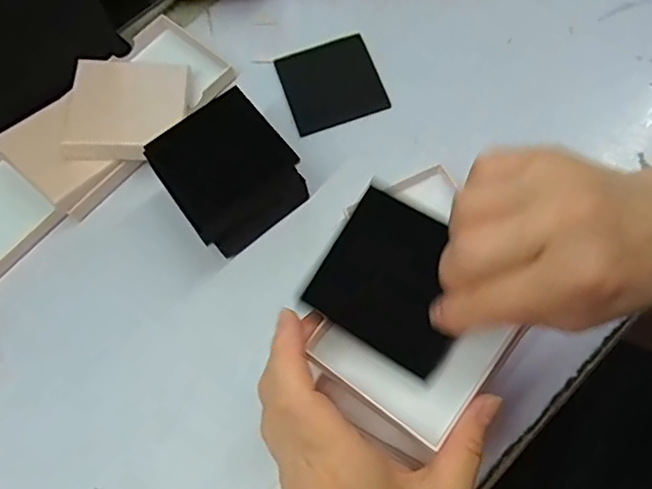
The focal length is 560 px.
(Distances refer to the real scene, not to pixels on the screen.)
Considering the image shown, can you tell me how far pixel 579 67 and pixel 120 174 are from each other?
0.343 meters

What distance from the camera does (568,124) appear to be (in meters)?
0.392

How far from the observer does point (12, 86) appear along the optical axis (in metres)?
0.395

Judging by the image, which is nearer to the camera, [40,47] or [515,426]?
[515,426]

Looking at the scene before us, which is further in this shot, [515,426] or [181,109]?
[181,109]

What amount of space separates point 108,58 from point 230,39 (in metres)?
0.093

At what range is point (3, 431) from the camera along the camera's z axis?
35.1 centimetres

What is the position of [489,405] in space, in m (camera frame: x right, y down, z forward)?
(0.071, 0.069, 0.237)

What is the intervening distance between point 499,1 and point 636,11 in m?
0.105

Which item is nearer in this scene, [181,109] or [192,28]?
[181,109]

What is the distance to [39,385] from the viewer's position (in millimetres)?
361

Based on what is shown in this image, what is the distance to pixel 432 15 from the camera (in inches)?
16.92

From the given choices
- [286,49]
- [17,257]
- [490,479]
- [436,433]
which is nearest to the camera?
[436,433]

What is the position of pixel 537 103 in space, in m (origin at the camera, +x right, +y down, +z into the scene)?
(0.153, -0.102, 0.398)

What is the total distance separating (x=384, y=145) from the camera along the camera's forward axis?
1.306 ft

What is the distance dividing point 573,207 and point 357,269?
0.165 metres

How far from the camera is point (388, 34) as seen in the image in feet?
1.408

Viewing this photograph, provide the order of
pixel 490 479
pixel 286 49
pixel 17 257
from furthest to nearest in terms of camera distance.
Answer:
1. pixel 286 49
2. pixel 17 257
3. pixel 490 479

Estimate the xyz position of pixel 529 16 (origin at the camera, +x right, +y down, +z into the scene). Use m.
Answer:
(0.158, -0.177, 0.426)

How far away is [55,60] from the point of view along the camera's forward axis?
0.402 meters

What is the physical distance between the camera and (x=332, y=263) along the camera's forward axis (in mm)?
345

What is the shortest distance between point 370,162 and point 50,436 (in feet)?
0.888

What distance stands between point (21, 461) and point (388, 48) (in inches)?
14.65
